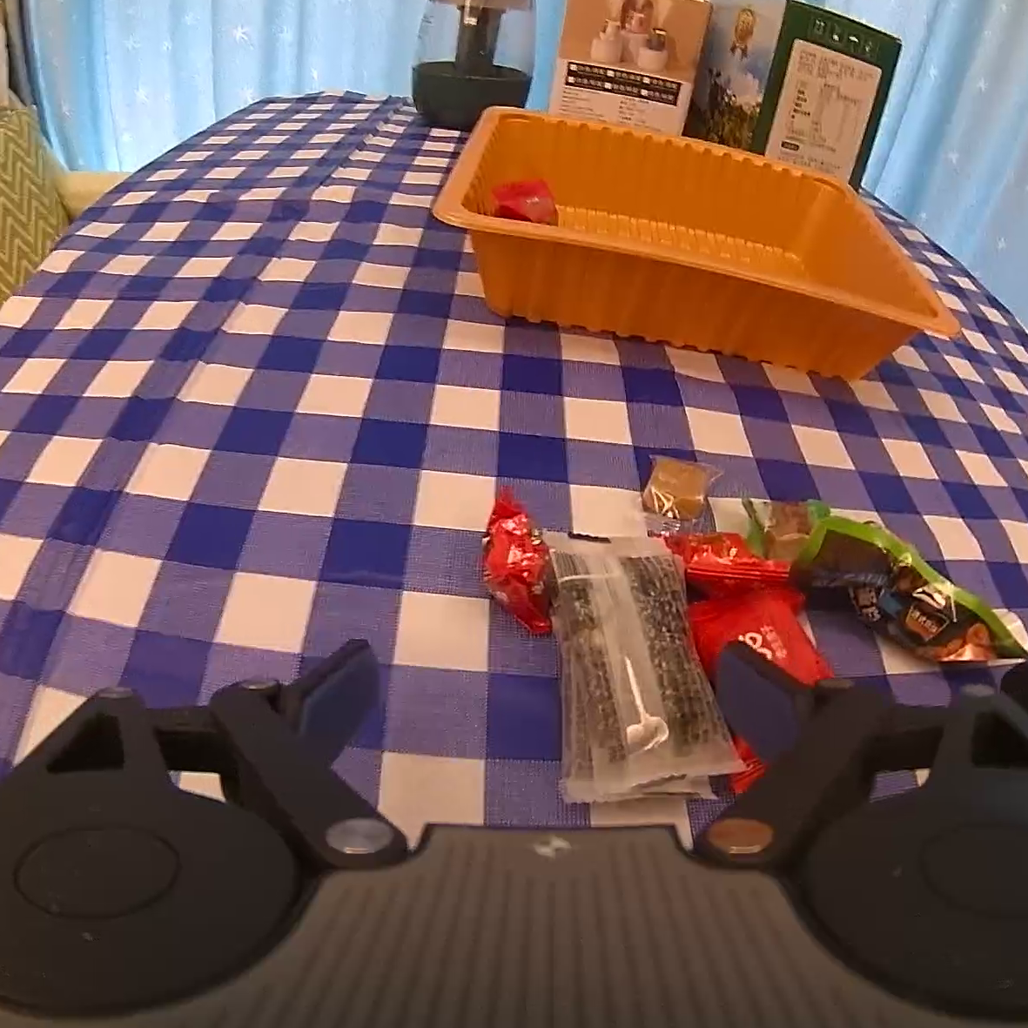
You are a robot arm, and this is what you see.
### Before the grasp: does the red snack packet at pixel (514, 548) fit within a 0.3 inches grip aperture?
No

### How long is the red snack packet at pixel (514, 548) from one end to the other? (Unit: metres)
Around 0.039 metres, longest side.

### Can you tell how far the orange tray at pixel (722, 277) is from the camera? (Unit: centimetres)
I'd estimate 28.5 centimetres.

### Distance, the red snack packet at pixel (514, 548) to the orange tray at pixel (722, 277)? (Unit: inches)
About 6.8 inches, straight-line.

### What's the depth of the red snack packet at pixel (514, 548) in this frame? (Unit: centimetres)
19.7 centimetres from the camera.

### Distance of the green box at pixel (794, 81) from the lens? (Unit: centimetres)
It's about 45.4 centimetres away.

